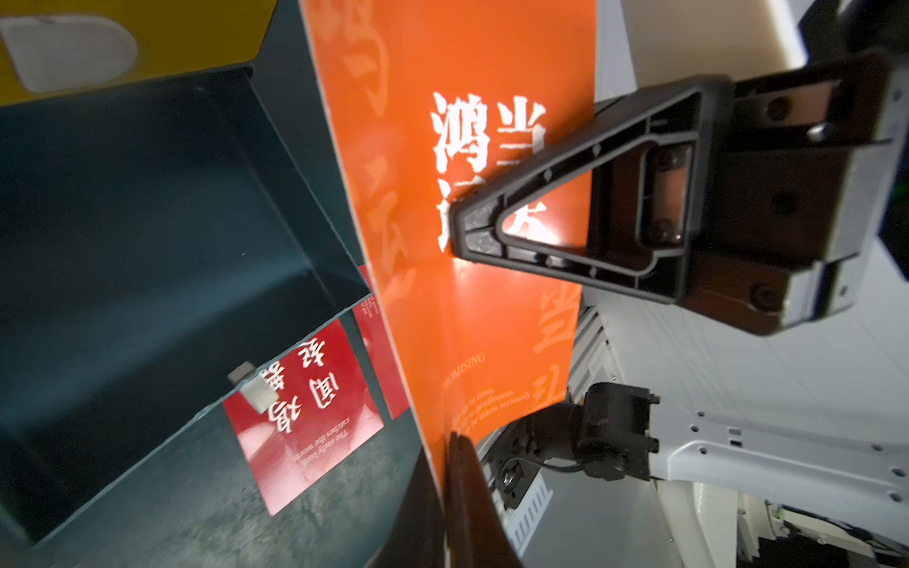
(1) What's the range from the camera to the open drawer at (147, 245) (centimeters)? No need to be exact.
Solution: 20
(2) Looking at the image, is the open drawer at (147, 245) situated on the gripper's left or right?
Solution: left
